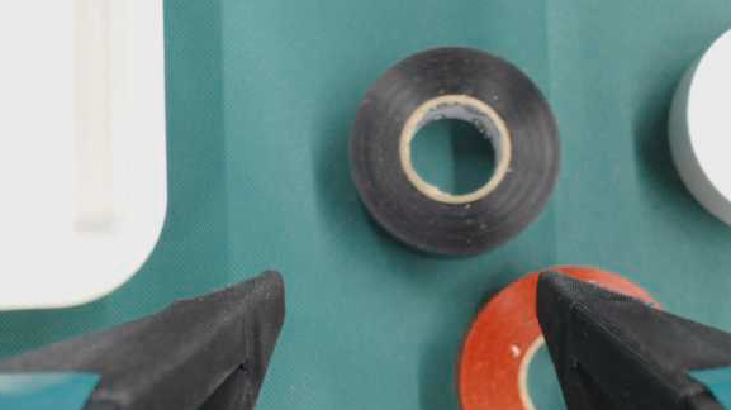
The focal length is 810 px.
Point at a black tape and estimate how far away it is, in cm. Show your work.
Pixel: (437, 227)
Edge pixels: (350, 151), (558, 151)
Apparent span = 558 − 350 = 208 px
Actual span ≈ 6.8 cm
Distance from the camera = focal length × actual span ÷ apparent span = 810 × 6.8 ÷ 208 = 26.5 cm
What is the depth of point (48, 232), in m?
0.27
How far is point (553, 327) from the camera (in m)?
0.15
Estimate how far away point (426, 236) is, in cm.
26.1
